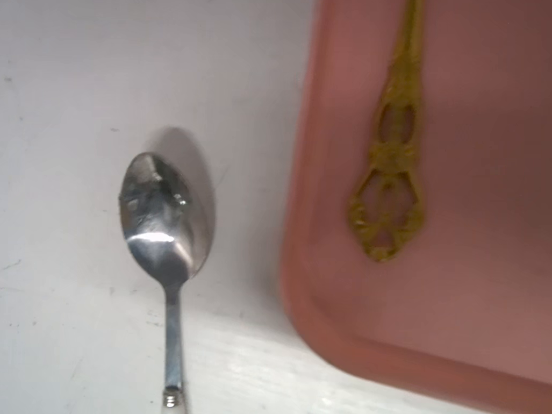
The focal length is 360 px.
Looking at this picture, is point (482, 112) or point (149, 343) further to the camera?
point (149, 343)

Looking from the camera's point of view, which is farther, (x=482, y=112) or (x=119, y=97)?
(x=119, y=97)

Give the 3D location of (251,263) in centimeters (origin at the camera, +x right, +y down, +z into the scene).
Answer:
(-1.1, 2.2, 14.6)

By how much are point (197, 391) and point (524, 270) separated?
13.0 centimetres

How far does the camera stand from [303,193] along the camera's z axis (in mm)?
140

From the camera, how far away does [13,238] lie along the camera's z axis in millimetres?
163

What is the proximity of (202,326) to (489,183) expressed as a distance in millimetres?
117

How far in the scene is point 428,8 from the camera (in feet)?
0.44

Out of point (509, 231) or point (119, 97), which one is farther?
point (119, 97)

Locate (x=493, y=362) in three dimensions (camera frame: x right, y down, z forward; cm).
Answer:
(7.4, 5.1, 13.2)

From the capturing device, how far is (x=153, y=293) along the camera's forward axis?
15.2 cm

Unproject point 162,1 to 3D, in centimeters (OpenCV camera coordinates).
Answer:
(-4.7, -7.8, 15.0)

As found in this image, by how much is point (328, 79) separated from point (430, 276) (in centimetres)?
7.6

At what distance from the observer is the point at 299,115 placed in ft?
0.47

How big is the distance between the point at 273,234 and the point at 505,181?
0.08 m

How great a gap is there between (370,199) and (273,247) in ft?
0.13

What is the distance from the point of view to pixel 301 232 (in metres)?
0.14

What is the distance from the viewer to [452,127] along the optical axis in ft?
0.44

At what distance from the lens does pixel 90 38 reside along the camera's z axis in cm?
15.5

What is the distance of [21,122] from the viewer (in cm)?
16.1

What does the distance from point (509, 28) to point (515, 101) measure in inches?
0.87
